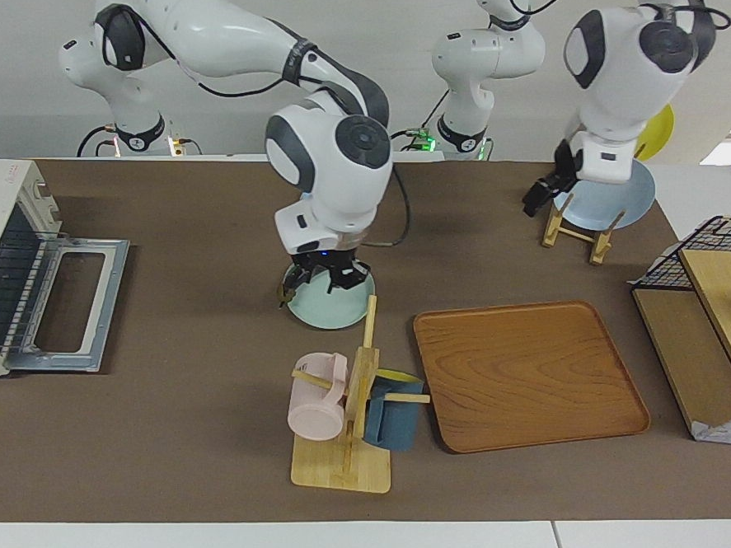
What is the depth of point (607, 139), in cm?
69.9
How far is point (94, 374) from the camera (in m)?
0.910
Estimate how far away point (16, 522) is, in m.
0.776
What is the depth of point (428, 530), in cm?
77.7
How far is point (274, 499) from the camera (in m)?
0.801
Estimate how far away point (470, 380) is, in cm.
91.6
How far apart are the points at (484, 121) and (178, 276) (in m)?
0.832
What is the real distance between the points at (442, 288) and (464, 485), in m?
0.380
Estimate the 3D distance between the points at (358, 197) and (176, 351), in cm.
52.0
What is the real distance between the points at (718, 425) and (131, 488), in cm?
98.9
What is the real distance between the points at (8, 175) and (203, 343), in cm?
46.9
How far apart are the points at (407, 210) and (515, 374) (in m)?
0.427
